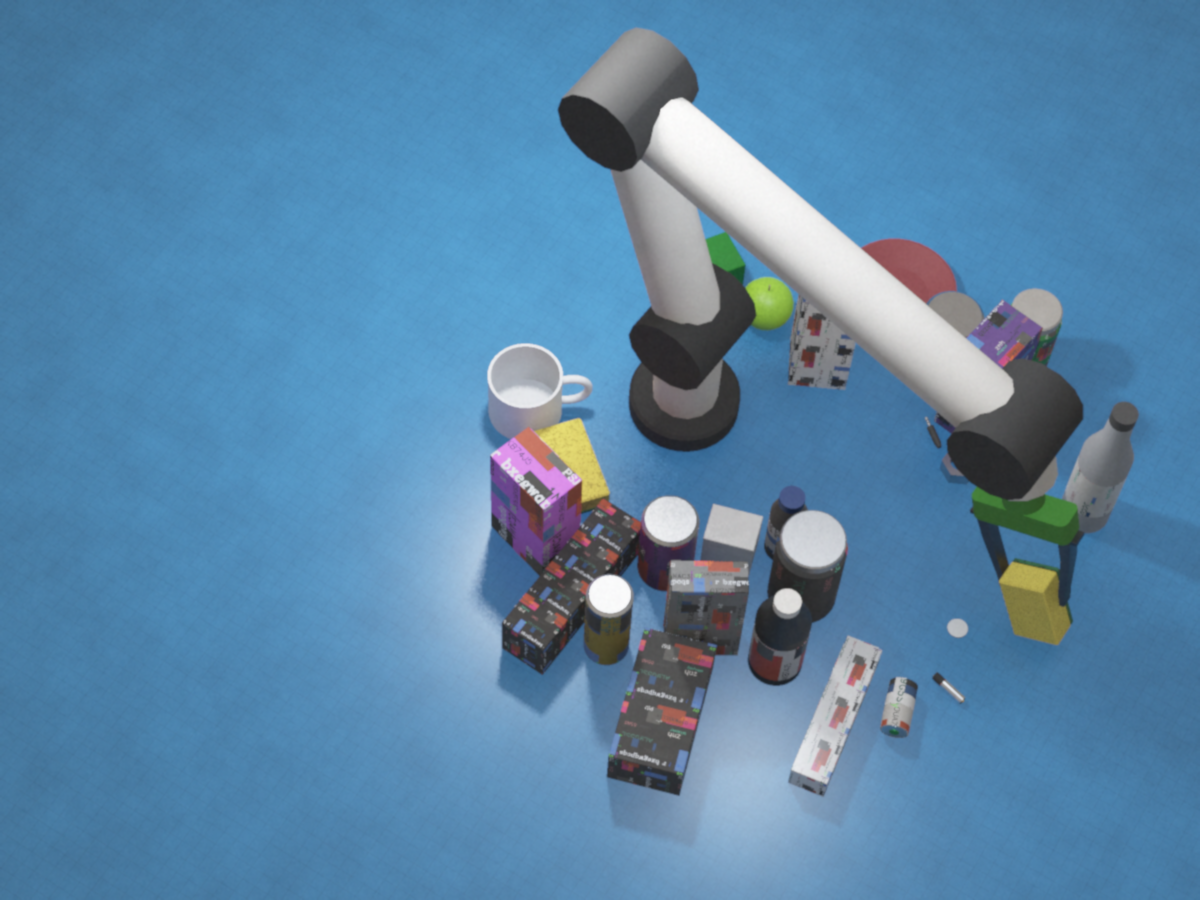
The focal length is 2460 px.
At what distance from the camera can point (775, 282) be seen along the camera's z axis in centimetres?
302.8

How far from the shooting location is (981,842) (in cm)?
273.3

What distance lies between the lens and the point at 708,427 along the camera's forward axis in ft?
9.677

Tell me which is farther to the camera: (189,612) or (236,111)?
(236,111)

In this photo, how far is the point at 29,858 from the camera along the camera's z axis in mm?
2691

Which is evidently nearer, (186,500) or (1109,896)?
(1109,896)

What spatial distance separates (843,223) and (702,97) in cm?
26.6

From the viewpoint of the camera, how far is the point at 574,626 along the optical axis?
282.3cm

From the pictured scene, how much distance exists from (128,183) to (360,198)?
29.8cm

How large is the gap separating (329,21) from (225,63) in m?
0.153

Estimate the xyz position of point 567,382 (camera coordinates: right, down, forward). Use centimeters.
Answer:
(-3.9, -8.1, 293.7)

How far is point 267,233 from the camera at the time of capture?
10.215ft

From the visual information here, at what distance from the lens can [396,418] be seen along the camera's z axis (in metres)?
2.984

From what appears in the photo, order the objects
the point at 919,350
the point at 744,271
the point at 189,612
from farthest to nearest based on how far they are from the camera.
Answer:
1. the point at 744,271
2. the point at 189,612
3. the point at 919,350

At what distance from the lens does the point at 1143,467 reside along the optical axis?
9.777ft

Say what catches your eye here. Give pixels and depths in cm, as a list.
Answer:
- box (661, 711): 273.4 cm

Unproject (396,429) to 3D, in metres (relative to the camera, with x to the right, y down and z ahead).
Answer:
(-0.247, -0.025, 2.976)

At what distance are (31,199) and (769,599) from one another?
1104 millimetres
